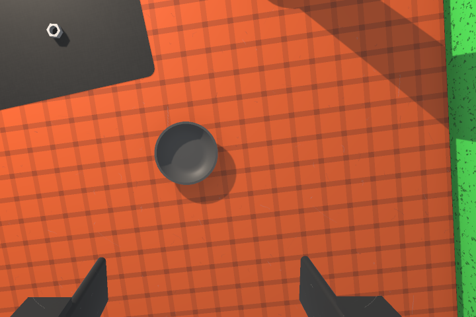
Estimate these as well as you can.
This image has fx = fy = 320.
Is the bowl located at <186, 152> left or right of the gripper, and by how much (cm)? No need to be exact.
left: 2
Horizontal and vertical move so the jaws point at the nut located at <51, 28> (cm)? No need to be exact.
left: 20 and up: 17
You're trying to reach the spot at pixel <282, 238>. Move left or right?
right
To reach the spot at pixel <141, 101>, how far do I go left or right, up or down, forward or back (cm)? No need to be exact.
left: 8, up: 8 and forward: 32
how far forward along the gripper's axis is the nut located at <51, 28> relative to the finger tips
(Unit: cm) No need to be exact. Digits only.
32
In the wrist cam, what up/down offset separates the end effector's pointing axis from the bowl located at <186, 152> (cm)? No need to be exact.
up: 1
